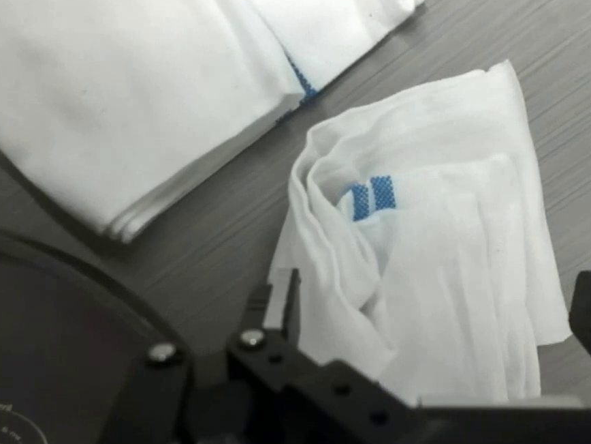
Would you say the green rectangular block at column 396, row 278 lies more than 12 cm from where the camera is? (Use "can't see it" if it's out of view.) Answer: can't see it
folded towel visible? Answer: Yes.
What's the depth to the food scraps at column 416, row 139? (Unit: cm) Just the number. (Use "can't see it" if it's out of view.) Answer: can't see it
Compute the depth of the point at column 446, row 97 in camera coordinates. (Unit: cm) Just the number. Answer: 22.3
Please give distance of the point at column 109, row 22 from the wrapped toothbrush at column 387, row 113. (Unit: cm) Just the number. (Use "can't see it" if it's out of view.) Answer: can't see it
